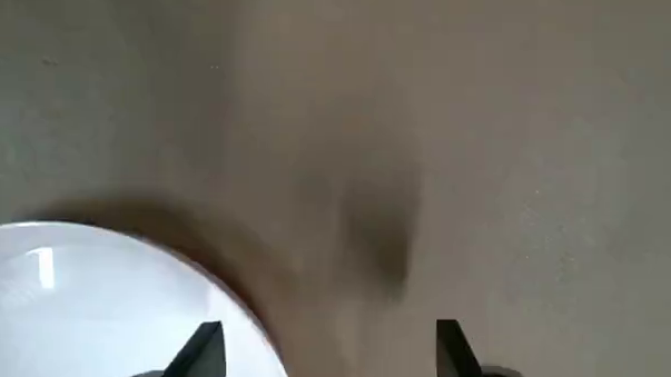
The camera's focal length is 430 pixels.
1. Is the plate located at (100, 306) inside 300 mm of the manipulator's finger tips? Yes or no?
yes
